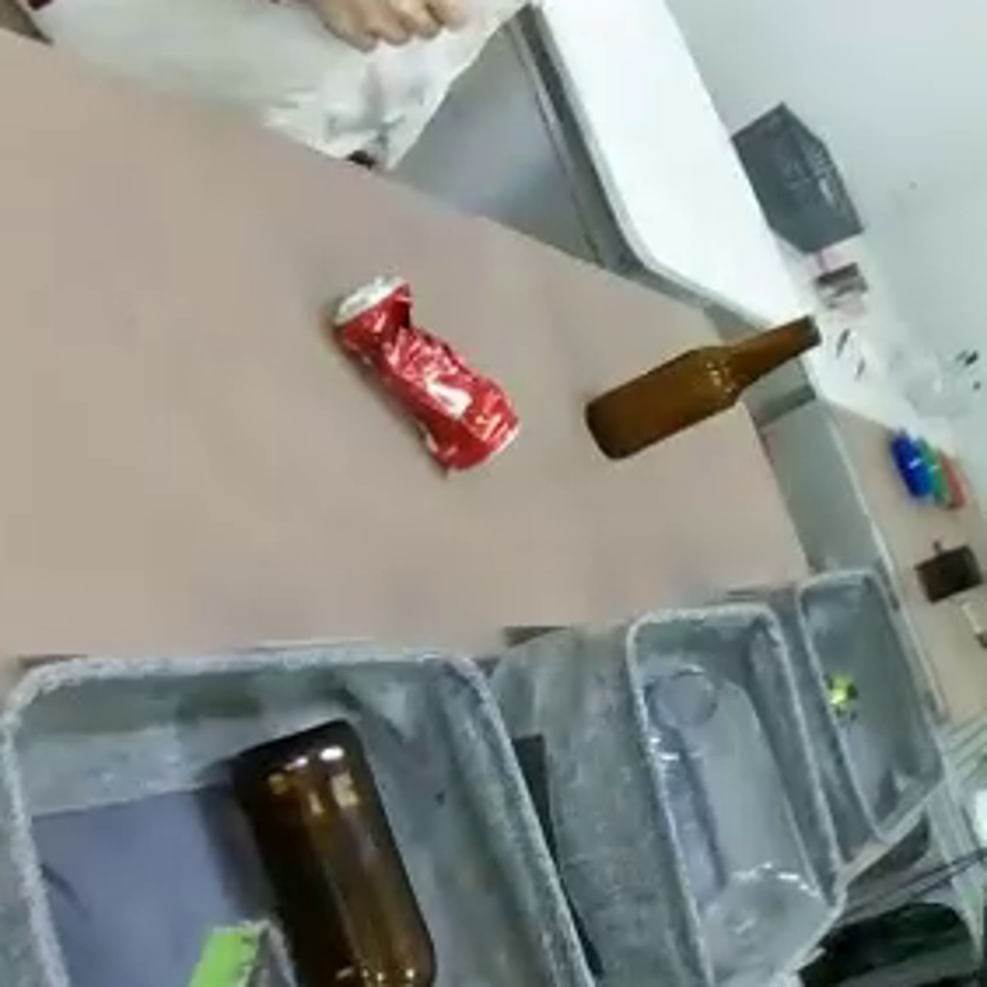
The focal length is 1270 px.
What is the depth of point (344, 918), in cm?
49.4
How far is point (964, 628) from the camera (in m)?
2.514
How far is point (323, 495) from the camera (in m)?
0.658
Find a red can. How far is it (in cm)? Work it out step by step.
Position in the image: (428, 376)
Opposite edges: (358, 291), (491, 454)
Span in the image = sqrt((491 - 358)**2 + (454 - 291)**2) = 210 px
Actual span ~ 12.6 cm
Distance from the camera = focal length * actual span / span in the image = 1270 * 12.6 / 210 = 76.2 cm
